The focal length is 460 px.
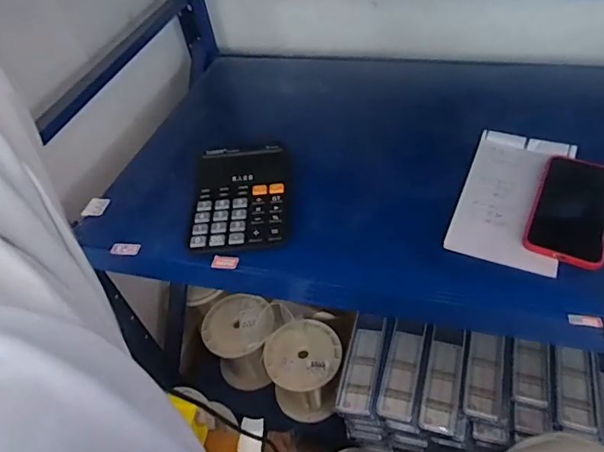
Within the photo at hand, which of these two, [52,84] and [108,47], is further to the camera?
[108,47]

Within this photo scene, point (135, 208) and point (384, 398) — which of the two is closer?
point (135, 208)

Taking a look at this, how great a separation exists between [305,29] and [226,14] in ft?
0.512

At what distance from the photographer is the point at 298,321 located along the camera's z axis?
34.25 inches

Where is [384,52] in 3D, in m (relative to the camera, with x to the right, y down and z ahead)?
(0.166, -0.347, 0.912)

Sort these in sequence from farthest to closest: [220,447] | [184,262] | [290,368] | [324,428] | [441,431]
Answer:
[324,428]
[290,368]
[441,431]
[220,447]
[184,262]

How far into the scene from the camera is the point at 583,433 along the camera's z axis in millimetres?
646

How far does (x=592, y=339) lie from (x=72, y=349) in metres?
0.438

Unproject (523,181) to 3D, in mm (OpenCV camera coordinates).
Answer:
(273, -55, 553)

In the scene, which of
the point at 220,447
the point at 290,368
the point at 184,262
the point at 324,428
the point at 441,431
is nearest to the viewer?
the point at 184,262

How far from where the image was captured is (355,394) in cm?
73.3

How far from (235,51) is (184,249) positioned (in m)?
0.563

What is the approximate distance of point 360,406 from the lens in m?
0.718

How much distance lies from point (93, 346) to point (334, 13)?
0.838 meters

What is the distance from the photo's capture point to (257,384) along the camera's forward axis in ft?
3.234

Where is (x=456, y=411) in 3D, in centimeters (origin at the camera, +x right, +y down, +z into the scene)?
(23.6, 28.5, 69.3)

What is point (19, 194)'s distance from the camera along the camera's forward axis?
0.202m

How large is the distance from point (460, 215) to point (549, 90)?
350mm

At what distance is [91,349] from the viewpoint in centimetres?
17.6

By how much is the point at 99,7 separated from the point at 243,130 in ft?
0.916

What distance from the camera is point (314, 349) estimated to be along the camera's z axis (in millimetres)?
830

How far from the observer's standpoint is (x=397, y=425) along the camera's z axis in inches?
27.48

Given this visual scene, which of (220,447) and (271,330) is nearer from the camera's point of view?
(220,447)
